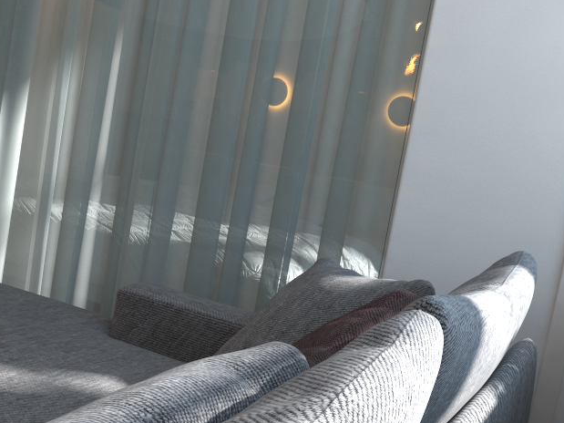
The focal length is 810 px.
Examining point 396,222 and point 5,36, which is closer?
point 396,222

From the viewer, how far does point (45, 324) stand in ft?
6.87

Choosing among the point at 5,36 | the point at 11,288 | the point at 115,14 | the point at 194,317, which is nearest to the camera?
the point at 194,317

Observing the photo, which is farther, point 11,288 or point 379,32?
point 11,288

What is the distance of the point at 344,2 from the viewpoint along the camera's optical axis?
2.25m

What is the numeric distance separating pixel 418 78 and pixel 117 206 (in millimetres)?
1031

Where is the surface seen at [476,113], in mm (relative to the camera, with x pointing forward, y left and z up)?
(2108, -502, 254)

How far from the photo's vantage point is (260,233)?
93.5 inches

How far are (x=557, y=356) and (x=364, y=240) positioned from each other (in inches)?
22.7

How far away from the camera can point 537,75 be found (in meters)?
2.04

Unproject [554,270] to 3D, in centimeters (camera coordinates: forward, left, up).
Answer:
(204, -68, -15)

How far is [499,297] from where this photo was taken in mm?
1291

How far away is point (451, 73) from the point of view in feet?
6.99

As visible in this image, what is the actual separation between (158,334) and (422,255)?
0.73 m

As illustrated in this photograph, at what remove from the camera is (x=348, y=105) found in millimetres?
2252

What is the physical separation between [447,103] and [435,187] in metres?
0.22

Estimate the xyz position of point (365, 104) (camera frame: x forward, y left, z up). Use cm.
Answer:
(223, -23, 29)

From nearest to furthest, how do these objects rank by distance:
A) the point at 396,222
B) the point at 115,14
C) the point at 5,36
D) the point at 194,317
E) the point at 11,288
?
the point at 194,317, the point at 396,222, the point at 11,288, the point at 115,14, the point at 5,36

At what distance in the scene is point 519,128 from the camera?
2064 mm

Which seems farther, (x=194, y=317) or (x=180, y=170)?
(x=180, y=170)

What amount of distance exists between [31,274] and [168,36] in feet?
3.11

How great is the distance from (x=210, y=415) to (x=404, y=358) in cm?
19

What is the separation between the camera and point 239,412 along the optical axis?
2.51 ft
